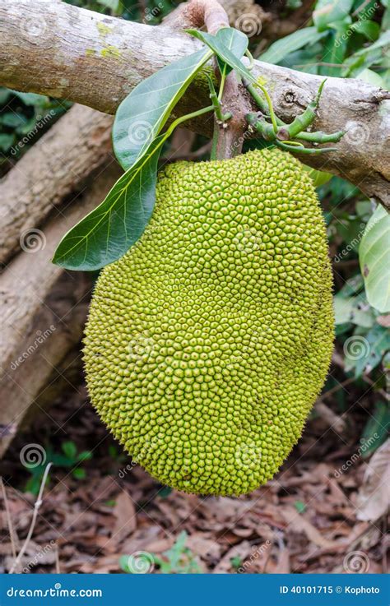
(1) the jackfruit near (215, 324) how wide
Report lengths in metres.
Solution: 0.256 m.
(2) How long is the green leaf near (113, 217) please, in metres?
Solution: 0.169 m.
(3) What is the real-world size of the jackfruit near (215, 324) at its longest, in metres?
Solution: 0.365 m.
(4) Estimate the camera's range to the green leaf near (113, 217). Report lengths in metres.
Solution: 1.009 m.
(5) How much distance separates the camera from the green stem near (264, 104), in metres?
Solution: 1.052 m.
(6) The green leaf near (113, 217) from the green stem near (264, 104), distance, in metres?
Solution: 0.211 m.
